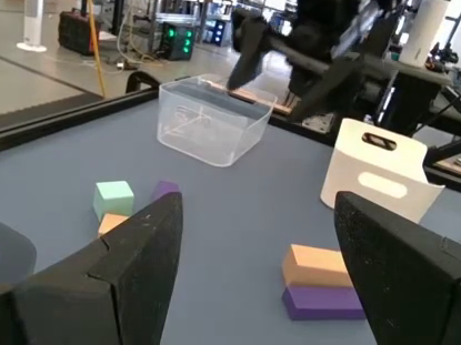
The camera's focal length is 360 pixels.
Question: Making a two-panel strip of the purple block located at <312, 302> and the teal cube located at <112, 193> arranged as they are in the photo, which panel goes on the left, the teal cube located at <112, 193> or the purple block located at <312, 302>?
a) the teal cube
b) the purple block
Answer: a) the teal cube

Question: A point further along the ray from the teal cube located at <112, 193> past the purple block located at <312, 302> lies on which side of the purple block located at <312, 302>, left or right?
a) right
b) left
Answer: a) right

